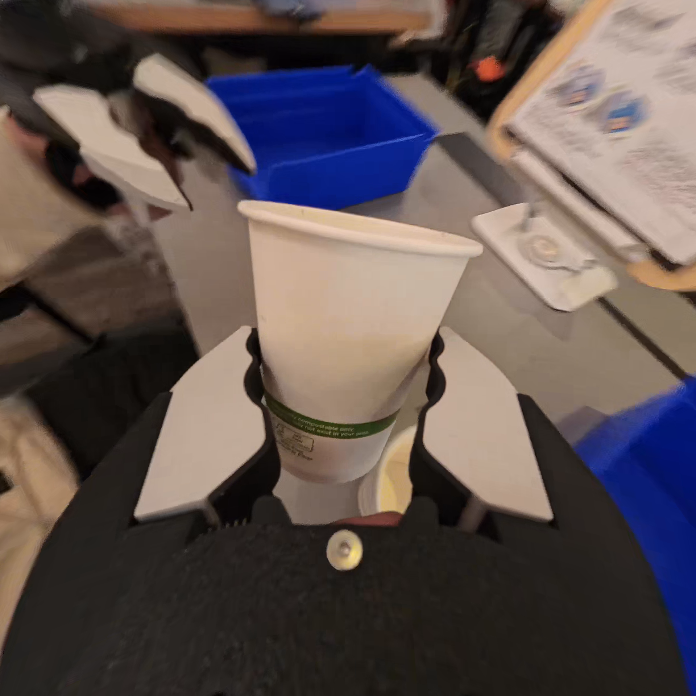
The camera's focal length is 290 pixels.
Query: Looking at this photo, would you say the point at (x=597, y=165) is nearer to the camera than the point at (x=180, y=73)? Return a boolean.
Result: false
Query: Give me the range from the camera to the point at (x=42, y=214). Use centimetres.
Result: 25.4
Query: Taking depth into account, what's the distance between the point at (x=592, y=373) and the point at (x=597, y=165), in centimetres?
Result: 26.3
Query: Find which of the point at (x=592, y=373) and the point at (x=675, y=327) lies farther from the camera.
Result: point at (x=675, y=327)
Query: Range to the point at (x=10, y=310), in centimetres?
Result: 36.8
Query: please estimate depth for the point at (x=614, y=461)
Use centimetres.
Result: 34.6
